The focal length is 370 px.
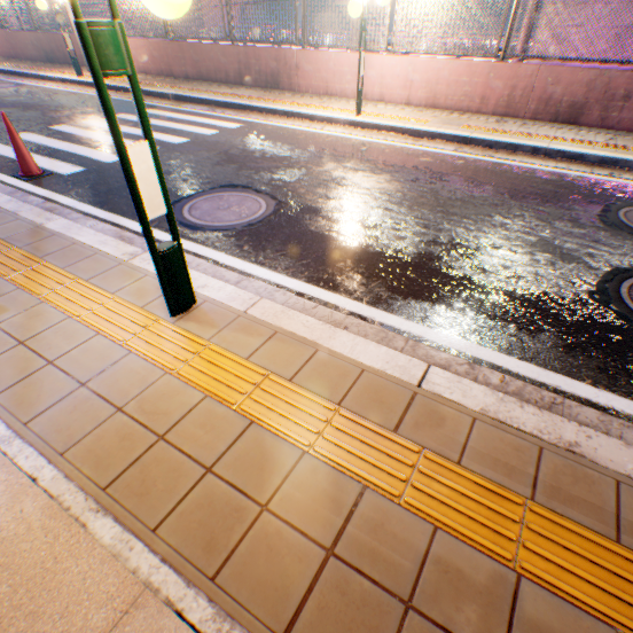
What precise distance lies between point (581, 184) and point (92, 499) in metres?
7.08

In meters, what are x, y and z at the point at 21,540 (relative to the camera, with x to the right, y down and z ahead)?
(-1.24, 0.95, 1.57)

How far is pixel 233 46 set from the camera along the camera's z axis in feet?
35.6

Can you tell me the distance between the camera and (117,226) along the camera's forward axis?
4.41 m

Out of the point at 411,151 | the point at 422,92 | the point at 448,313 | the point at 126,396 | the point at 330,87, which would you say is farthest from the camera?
the point at 330,87

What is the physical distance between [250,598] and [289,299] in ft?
7.26

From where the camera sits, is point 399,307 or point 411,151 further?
point 411,151

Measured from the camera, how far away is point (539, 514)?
1.61 meters

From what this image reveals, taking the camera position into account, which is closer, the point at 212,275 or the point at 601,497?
the point at 601,497

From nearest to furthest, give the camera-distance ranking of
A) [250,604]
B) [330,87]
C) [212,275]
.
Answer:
[250,604] < [212,275] < [330,87]

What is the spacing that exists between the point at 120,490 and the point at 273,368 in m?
1.00

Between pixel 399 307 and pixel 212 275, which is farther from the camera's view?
pixel 212 275

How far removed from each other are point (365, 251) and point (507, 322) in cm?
160

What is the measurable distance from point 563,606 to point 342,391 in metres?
1.32

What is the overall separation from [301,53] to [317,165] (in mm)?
5742

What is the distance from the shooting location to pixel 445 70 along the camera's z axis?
8289 mm

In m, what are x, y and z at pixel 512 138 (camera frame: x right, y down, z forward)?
(3.73, -3.39, 6.92)

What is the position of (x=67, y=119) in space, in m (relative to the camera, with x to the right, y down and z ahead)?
(-5.74, -4.54, 8.76)

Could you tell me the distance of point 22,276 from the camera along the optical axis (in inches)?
125

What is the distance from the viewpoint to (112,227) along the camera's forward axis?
4355mm

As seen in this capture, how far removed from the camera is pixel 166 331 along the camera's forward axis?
261 cm

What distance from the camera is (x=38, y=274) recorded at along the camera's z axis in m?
3.19

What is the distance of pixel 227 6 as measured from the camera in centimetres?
1028
